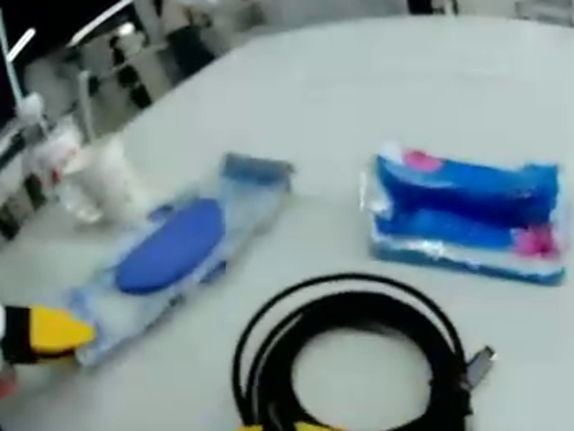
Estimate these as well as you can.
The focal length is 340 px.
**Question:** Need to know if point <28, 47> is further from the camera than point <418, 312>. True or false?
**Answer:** true

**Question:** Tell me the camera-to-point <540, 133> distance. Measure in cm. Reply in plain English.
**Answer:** I'd say 26.0 cm.

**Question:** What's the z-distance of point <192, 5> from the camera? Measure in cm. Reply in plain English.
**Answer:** It's 283.3 cm away.

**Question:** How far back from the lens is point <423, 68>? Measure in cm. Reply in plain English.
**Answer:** Point <423, 68> sits about 44.7 cm away.

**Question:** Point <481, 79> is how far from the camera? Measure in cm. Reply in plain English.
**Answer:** Looks like 37.9 cm.

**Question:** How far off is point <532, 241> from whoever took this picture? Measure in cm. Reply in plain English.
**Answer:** The camera is 17.1 cm from point <532, 241>.

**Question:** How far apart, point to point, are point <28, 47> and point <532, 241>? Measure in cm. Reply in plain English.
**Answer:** Best guess: 548.7 cm.

